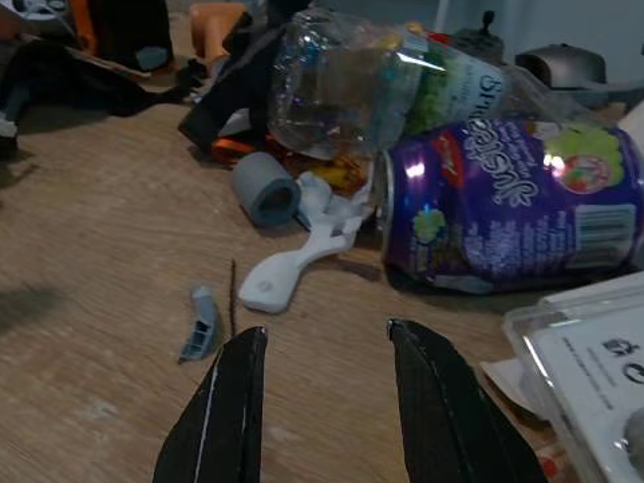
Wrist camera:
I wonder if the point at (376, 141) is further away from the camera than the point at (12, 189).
No.
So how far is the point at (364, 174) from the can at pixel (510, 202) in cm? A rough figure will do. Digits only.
10
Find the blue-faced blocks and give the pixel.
No blue-faced blocks in view.
